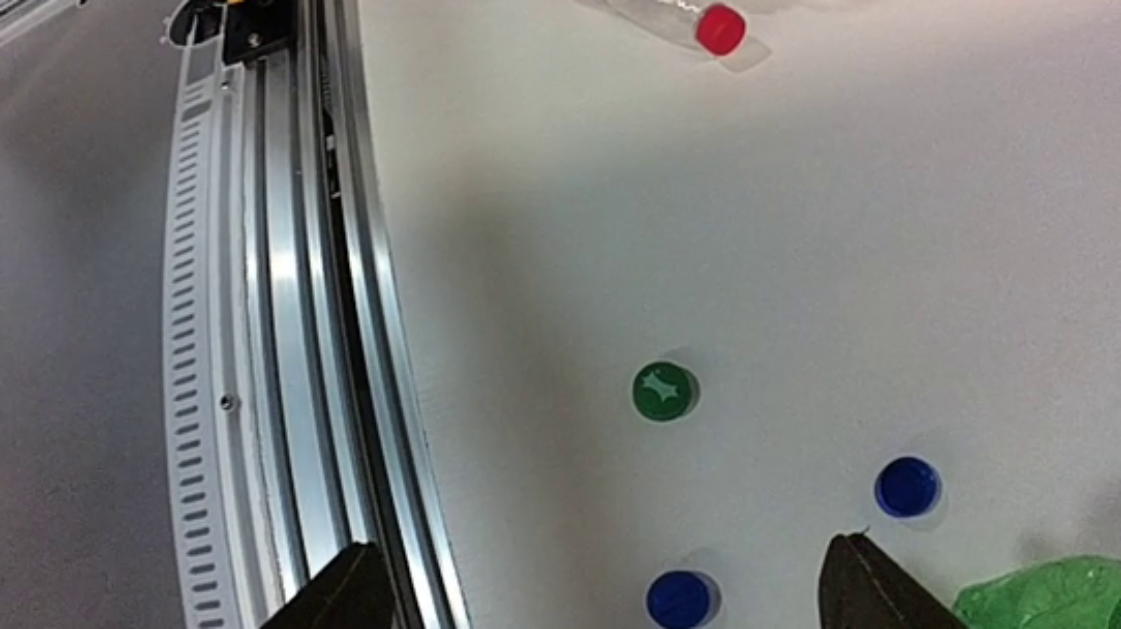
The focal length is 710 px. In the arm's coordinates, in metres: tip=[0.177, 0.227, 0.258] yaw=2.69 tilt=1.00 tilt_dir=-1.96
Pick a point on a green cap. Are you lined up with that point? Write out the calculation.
Green cap: at (664, 392)
Where the gripper would land if lowered vertically: (659, 606)
Error right in the picture ≈ 0.007 m
Error up in the picture ≈ 0.108 m
Picture right, in the arm's axes = (cos(yaw), sin(yaw)) = (cos(2.69), sin(2.69)) = (-0.900, 0.436)
Picture up, in the arm's axes = (-sin(yaw), cos(yaw)) = (-0.436, -0.900)
Move = error right × picture right + error up × picture up = 0.007 × (-0.900, 0.436) + 0.108 × (-0.436, -0.900) = (-0.053, -0.094) m
New position = tip + move = (0.177, 0.227) + (-0.053, -0.094) = (0.124, 0.133) m
Distance to move = √((-0.053)² + (-0.094)²) = 0.108 m
Lined up (within 0.02 m)? 0.108 ≥ 0.02, so no
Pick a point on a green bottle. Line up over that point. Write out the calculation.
Green bottle: at (1078, 619)
Where the gripper would land if lowered vertically: (659, 606)
Error right in the picture ≈ 0.150 m
Error up in the picture ≈ -0.030 m
Picture right, in the arm's axes = (cos(yaw), sin(yaw)) = (cos(2.69), sin(2.69)) = (-0.900, 0.436)
Picture up, in the arm's axes = (-sin(yaw), cos(yaw)) = (-0.436, -0.900)
Move = error right × picture right + error up × picture up = 0.150 × (-0.900, 0.436) + (-0.030) × (-0.436, -0.900) = (-0.122, 0.092) m
New position = tip + move = (0.177, 0.227) + (-0.122, 0.092) = (0.055, 0.319) m
Distance to move = √((-0.122)² + 0.092²) = 0.153 m
Lined up before the move (within 0.02 m)? 0.153 ≥ 0.02, so no
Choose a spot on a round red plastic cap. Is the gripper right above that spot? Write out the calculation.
Round red plastic cap: at (720, 30)
Where the gripper would land if lowered vertically: (659, 606)
Error right in the picture ≈ 0.060 m
Error up in the picture ≈ 0.332 m
Picture right, in the arm's axes = (cos(yaw), sin(yaw)) = (cos(2.69), sin(2.69)) = (-0.900, 0.436)
Picture up, in the arm's axes = (-sin(yaw), cos(yaw)) = (-0.436, -0.900)
Move = error right × picture right + error up × picture up = 0.060 × (-0.900, 0.436) + 0.332 × (-0.436, -0.900) = (-0.199, -0.273) m
New position = tip + move = (0.177, 0.227) + (-0.199, -0.273) = (-0.022, -0.046) m
Distance to move = √((-0.199)² + (-0.273)²) = 0.338 m
Lined up (within 0.02 m)? 0.338 ≥ 0.02, so no
